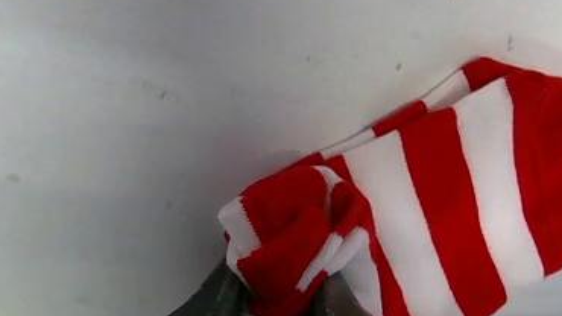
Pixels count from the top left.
Measured at the fingertips, my distance to the red-and-white striped sock @ (447,198) is 5 centimetres.
